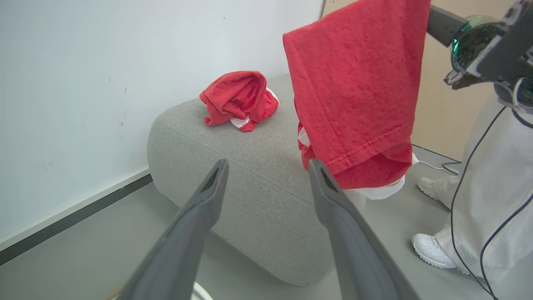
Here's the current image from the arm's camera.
### What is the 3D position of the clothing relative to the camera, given as x, y, z in cm with axes x forward, y right, z up?
(22.6, 10.0, 12.3)

